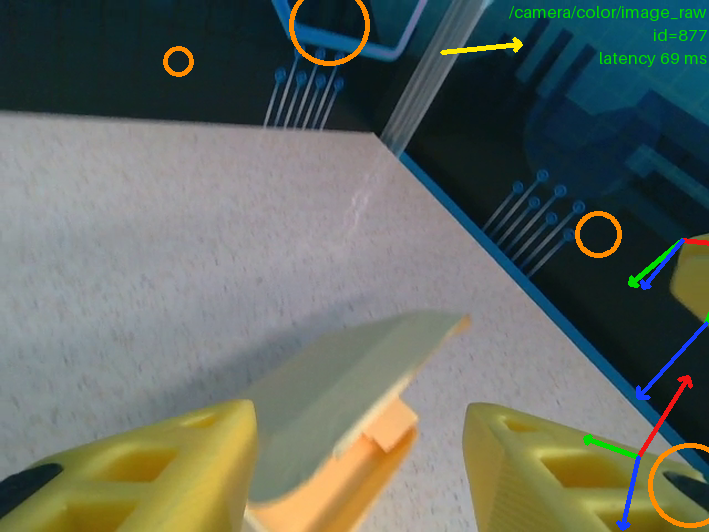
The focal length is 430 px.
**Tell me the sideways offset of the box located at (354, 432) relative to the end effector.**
0.1 inches left

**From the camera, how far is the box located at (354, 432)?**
around 7.7 inches

